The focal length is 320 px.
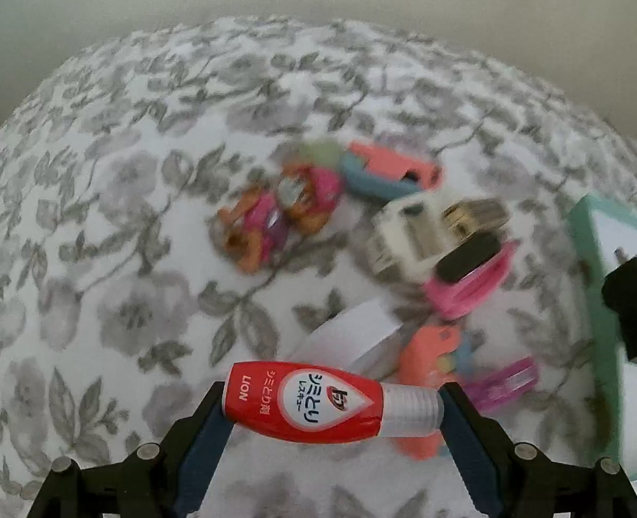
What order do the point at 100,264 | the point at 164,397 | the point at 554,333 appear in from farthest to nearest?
the point at 100,264
the point at 554,333
the point at 164,397

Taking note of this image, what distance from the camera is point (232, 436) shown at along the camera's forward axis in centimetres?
15.0

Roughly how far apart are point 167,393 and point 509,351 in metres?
0.211

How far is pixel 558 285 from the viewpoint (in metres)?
0.197

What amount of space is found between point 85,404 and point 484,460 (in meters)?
0.217

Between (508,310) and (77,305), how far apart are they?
0.984 ft

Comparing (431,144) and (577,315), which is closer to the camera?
(577,315)

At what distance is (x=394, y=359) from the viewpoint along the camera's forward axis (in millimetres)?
172

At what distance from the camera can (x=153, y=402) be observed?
15.7 cm

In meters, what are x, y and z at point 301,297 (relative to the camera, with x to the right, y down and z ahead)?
(-0.010, 0.023, 0.189)

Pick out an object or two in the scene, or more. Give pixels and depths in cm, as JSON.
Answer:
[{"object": "red bottle", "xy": [330, 407], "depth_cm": 9.3}]

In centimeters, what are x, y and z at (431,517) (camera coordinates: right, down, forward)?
(6.2, 14.0, 12.7)

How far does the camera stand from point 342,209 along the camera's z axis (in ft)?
0.721

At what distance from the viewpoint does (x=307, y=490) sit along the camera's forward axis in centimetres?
13.7

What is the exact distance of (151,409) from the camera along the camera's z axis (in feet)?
0.508

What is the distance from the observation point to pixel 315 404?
0.093 meters

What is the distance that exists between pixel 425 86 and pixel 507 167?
0.129m
